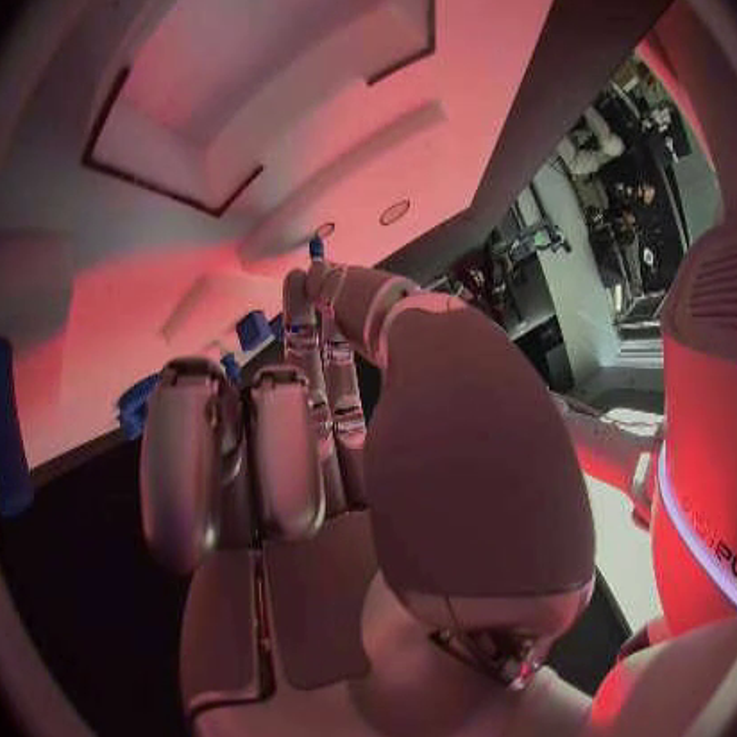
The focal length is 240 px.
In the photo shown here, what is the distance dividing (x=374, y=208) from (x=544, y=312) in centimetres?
166.1

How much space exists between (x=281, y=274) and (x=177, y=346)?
0.083 metres

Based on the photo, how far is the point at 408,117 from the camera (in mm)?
77

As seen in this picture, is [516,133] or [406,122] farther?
[516,133]

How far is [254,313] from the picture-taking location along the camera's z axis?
0.524 feet

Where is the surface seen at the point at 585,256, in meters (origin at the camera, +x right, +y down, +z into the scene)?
(2.453, -1.029, 1.920)

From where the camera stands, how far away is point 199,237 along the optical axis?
0.077 metres

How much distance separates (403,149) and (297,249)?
70 mm

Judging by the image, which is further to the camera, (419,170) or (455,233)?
(455,233)

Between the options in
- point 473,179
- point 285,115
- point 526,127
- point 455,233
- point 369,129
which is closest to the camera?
point 285,115

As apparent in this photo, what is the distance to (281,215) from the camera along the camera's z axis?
9.6 centimetres

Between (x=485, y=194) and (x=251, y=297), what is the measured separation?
23.8cm

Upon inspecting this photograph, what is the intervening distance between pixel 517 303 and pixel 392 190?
1487 millimetres

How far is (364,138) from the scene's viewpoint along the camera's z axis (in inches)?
3.11

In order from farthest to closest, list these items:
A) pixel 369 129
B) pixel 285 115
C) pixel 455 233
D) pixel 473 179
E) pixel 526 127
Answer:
pixel 455 233, pixel 473 179, pixel 526 127, pixel 369 129, pixel 285 115

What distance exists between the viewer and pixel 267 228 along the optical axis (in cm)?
9.8

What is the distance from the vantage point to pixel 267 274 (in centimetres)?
13.2

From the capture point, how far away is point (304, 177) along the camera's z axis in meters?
0.085

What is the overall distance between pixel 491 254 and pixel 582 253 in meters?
2.660

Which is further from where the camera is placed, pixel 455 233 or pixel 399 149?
pixel 455 233

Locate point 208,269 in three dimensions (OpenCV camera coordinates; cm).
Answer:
(-7.7, -3.7, 9.7)

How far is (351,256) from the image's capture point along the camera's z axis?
0.602ft

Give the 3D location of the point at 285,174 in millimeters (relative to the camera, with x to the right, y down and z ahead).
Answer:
(-33, -59, 78)
